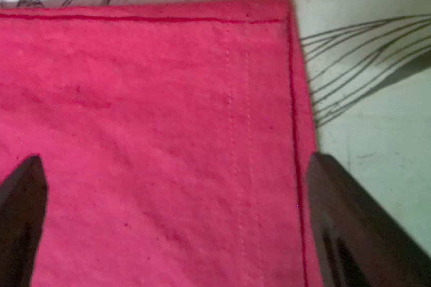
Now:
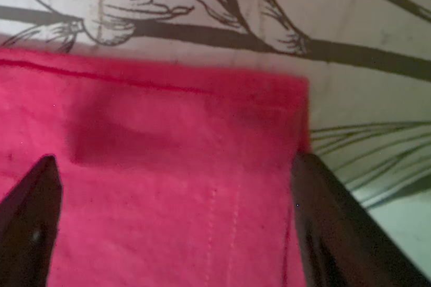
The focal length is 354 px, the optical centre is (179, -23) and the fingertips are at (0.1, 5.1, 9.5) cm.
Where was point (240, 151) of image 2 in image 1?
[245, 64]
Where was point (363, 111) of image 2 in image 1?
[341, 16]
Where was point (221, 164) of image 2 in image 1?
[232, 75]
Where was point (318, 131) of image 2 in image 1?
[307, 38]
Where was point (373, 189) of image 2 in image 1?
[361, 81]
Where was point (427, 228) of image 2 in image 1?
[414, 110]
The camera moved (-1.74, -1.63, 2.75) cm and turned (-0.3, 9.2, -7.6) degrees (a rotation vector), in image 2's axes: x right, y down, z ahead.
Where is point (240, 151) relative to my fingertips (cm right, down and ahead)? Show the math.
Match in image 1: (245, 64)
Lens distortion: small
With the camera's turn undone = (245, 64) rotated by (0.3, -9.2, 7.6) degrees = (176, 65)
Disparity in y = 65 − 151 = -86 px
Pixels from centre = 65 − (-23) = 88 px
Depth = (focal length × move down − pixels from centre × move ahead) / disparity = (354 × (-1.63) − 88 × 2.75) / (-86) = (-577.02 − 242) / (-86) = -819.02 / (-86) = 9.5 cm
Right of the camera ≈ 1.7 cm
Down from the camera ≈ 4.4 cm
From the fingertips = (right, down, depth) − fingertips = (1.7, 4.4, 9.5) − (0.1, 5.1, 9.5) = (1.6, -0.7, 0.0) cm
Is that point where the fingertips would close? yes
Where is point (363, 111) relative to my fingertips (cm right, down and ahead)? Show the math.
Match in image 1: (341, 16)
Lens distortion: small
With the camera's turn undone = (341, 16) rotated by (0.3, -9.2, 7.6) degrees = (271, 28)
Disparity in x = 271 − 363 = -92 px
Pixels from centre = 271 − 179 = 92 px
Depth = (focal length × move right − pixels from centre × move ahead) / disparity = (354 × (-1.74) − 92 × 2.75) / (-92) = (-615.96 − 253) / (-92) = -868.96 / (-92) = 9.4 cm
Right of the camera ≈ 4.9 cm
Down from the camera ≈ 3.4 cm
From the fingertips = (right, down, depth) − fingertips = (4.9, 3.4, 9.4) − (0.1, 5.1, 9.5) = (4.8, -1.7, -0.1) cm
Is that point where the fingertips would close? maybe
